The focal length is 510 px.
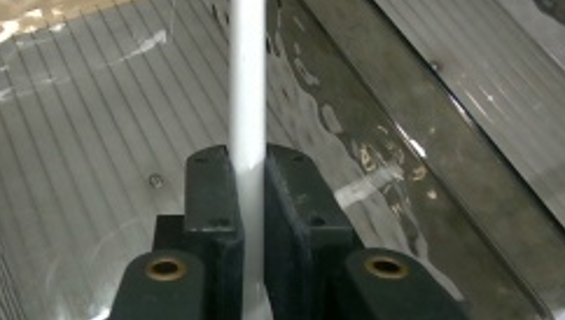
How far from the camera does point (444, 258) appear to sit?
198 mm

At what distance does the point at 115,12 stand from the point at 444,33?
0.199m

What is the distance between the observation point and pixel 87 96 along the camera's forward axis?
0.825 ft

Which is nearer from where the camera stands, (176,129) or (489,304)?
(489,304)

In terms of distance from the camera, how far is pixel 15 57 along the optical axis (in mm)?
253

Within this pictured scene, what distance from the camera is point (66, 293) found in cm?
20.6

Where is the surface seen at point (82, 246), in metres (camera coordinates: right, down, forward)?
(-0.089, 0.039, 0.217)

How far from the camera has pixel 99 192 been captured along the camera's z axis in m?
0.230

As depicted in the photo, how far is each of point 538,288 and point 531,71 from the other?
0.551 feet

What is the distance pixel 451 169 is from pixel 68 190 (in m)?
0.168

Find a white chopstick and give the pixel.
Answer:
[246, 47]

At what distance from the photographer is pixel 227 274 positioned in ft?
0.258

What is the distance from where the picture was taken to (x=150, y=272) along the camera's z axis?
0.070 meters

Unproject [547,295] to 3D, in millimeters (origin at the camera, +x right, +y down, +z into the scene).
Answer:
(95, 49, 201)

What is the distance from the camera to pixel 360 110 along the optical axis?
0.207 metres

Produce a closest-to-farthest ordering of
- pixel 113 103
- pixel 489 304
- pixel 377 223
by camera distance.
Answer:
pixel 489 304 < pixel 377 223 < pixel 113 103

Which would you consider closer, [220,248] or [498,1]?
[220,248]

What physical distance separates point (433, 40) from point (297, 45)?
127 mm
